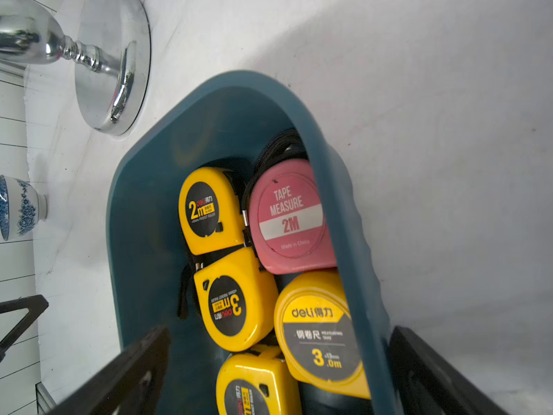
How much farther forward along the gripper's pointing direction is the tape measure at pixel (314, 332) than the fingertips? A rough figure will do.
about 0.01 m

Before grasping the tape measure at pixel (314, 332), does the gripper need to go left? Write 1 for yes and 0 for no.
0

